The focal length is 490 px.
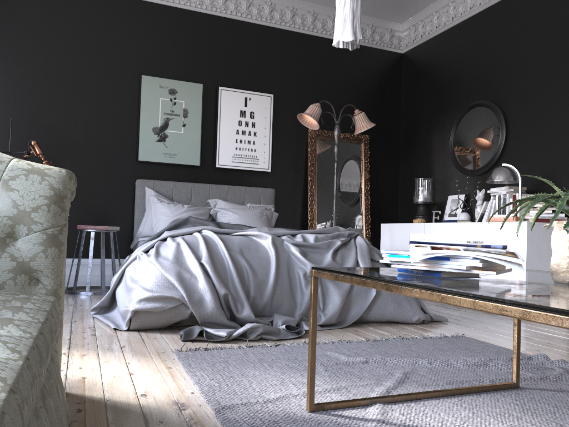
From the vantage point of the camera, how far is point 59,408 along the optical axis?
1.49 metres

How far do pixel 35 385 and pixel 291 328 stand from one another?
243 centimetres

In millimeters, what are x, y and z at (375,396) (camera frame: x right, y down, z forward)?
(387, 736, 2099)

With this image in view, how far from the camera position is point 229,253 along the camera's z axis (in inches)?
144

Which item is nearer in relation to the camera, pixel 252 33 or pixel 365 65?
pixel 252 33

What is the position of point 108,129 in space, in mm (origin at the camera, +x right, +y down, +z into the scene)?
(-2115, -1124, 5925)

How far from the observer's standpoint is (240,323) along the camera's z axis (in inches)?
136

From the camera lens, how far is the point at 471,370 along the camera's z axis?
2593 millimetres

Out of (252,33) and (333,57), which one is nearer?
(252,33)

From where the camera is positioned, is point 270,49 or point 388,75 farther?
point 388,75

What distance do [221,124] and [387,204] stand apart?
276 centimetres

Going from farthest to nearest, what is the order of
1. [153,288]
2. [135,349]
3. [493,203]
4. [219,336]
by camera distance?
[493,203]
[153,288]
[219,336]
[135,349]

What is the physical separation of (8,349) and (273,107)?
596 cm

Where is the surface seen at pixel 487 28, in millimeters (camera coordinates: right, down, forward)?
(2459, -2363, 5965)

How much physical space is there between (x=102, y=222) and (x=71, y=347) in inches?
129

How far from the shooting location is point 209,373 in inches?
93.3

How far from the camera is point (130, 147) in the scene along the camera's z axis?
602 cm

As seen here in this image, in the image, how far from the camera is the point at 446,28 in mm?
6619

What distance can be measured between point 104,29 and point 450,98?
446 cm

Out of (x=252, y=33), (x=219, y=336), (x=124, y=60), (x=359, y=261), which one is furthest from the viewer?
(x=252, y=33)

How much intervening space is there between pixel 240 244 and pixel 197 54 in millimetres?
3557

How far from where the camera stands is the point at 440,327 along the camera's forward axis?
3859 millimetres

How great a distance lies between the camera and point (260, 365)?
8.37 feet
